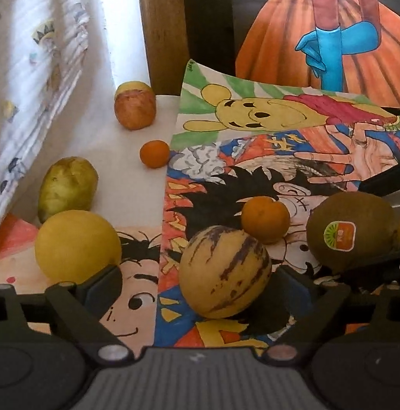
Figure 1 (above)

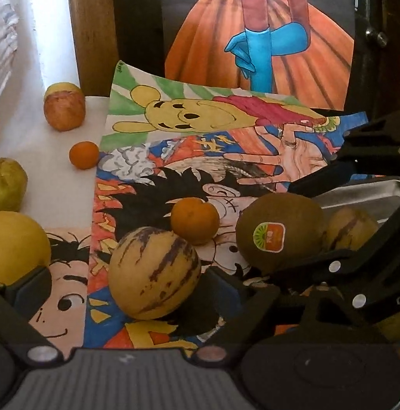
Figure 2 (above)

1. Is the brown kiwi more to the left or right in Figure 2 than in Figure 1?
Left.
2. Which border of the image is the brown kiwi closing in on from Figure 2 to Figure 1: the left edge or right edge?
Right edge.
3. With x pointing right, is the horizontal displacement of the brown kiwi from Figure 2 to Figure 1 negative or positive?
Positive.
